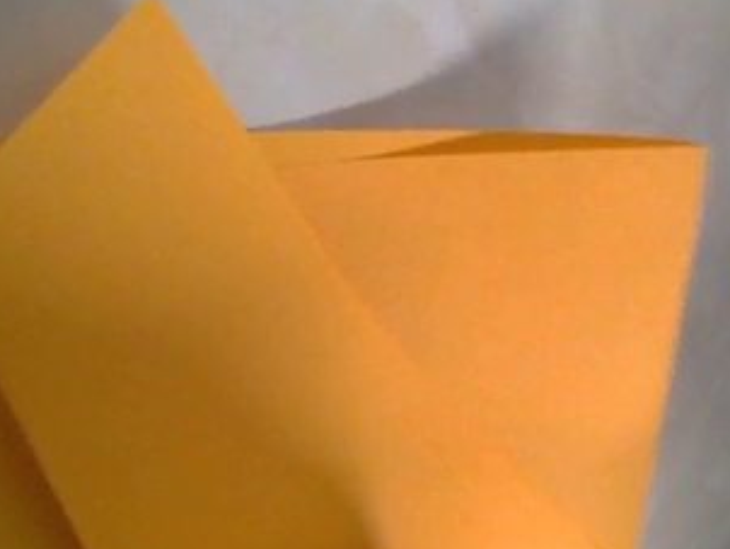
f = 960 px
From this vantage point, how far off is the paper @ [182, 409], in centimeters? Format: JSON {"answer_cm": 7.3}
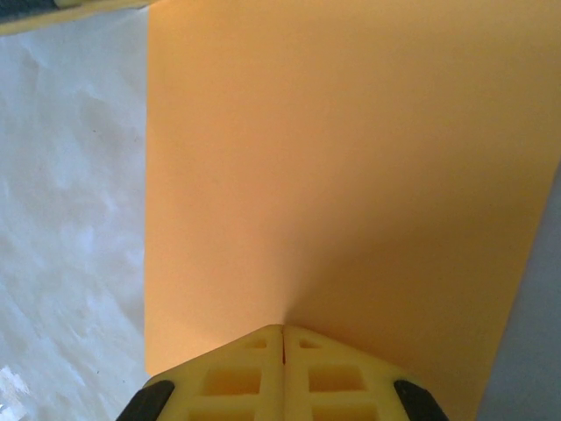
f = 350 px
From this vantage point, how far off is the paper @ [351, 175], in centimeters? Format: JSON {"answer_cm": 7.6}
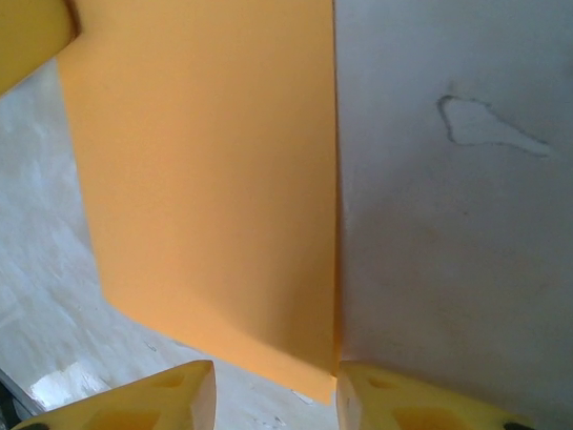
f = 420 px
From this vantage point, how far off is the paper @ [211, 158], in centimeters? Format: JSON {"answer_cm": 9.9}
